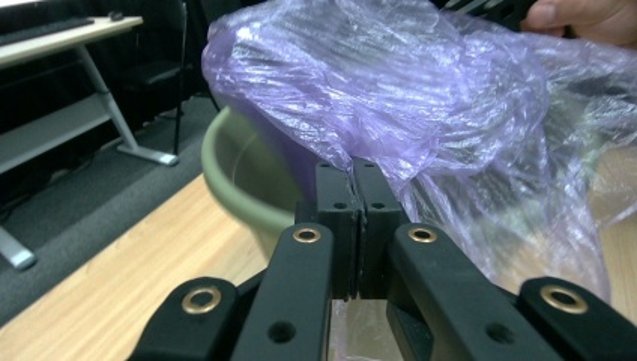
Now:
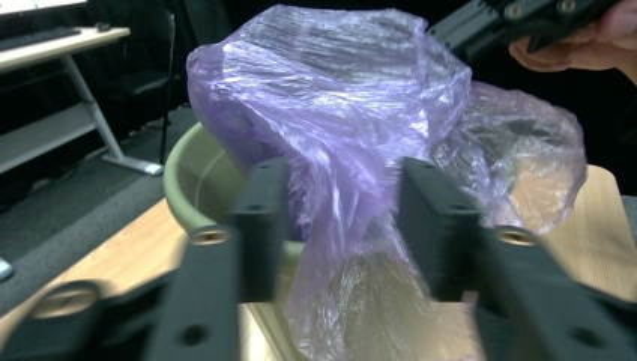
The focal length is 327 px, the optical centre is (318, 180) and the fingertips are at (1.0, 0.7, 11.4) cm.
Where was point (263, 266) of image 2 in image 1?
[348, 262]
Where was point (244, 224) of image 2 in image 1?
[329, 221]
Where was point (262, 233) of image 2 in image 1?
[349, 230]
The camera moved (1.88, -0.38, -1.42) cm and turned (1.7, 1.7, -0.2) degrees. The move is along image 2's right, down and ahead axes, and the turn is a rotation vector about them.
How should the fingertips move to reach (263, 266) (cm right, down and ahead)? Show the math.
In image 1: (348, 262)
Lens distortion: small
With the camera's turn undone = (348, 262) rotated by (-1.7, -1.7, 0.2) degrees = (338, 272)
Disparity in x = 338 - 263 = 75 px
Pixels from centre = 338 - 318 = 20 px
Depth = (focal length * move right - pixels from centre * move ahead) / disparity = (327 * 1.88 - 20 * (-1.42)) / 75 = (614.76 - (-28.4)) / 75 = 643.16 / 75 = 8.6 cm
Right of the camera = (x - centre x) * depth / focal length = (263 - 318) * 8.6 / 327 = -1.4 cm
Down from the camera = (y - centre y) * depth / focal length = (266 - 180) * 8.6 / 327 = 2.3 cm
Offset = (right, down, depth) - fingertips = (-1.4, 2.3, 8.6) - (1.0, 0.7, 11.4) = (-2.4, 1.6, -2.8) cm
Between the fingers? maybe
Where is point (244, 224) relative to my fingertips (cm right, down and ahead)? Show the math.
In image 1: (329, 221)
Lens distortion: small
With the camera's turn undone = (329, 221) rotated by (-1.7, -1.7, 0.2) degrees = (319, 231)
Disparity in x = 319 - 244 = 75 px
Pixels from centre = 319 - 318 = 1 px
Depth = (focal length * move right - pixels from centre * move ahead) / disparity = (327 * 1.88 - 1 * (-1.42)) / 75 = (614.76 - (-1.42)) / 75 = 616.18 / 75 = 8.2 cm
Right of the camera = (x - centre x) * depth / focal length = (244 - 318) * 8.2 / 327 = -1.9 cm
Down from the camera = (y - centre y) * depth / focal length = (224 - 180) * 8.2 / 327 = 1.1 cm
Offset = (right, down, depth) - fingertips = (-1.9, 1.1, 8.2) - (1.0, 0.7, 11.4) = (-2.9, 0.4, -3.2) cm
Between the fingers? maybe
